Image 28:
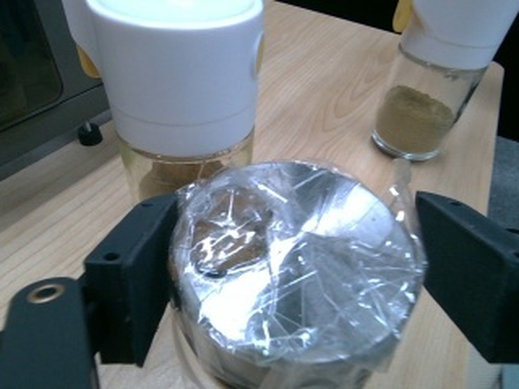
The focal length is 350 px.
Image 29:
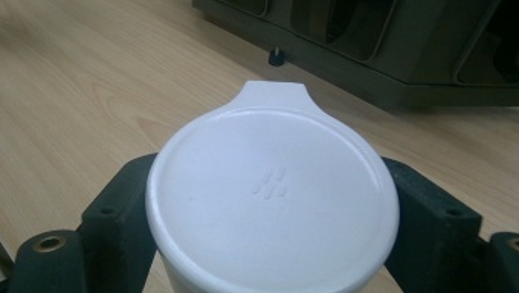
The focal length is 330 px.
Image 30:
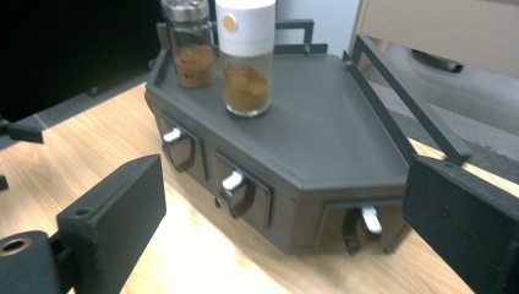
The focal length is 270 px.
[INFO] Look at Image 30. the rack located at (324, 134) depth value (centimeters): 32.4
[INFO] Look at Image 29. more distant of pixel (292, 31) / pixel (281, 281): pixel (292, 31)
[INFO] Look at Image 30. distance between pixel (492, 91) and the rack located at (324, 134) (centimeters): 211.3
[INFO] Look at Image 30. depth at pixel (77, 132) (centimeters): 52.4
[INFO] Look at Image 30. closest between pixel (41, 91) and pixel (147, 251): pixel (147, 251)
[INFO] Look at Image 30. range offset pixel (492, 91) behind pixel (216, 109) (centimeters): 142.3
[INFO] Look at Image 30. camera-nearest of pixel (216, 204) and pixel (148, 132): pixel (216, 204)
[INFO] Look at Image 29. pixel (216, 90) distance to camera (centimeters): 32.5
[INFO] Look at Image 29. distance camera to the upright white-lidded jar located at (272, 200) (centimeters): 7.9
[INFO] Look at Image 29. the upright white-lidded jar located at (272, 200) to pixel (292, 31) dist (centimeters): 25.6
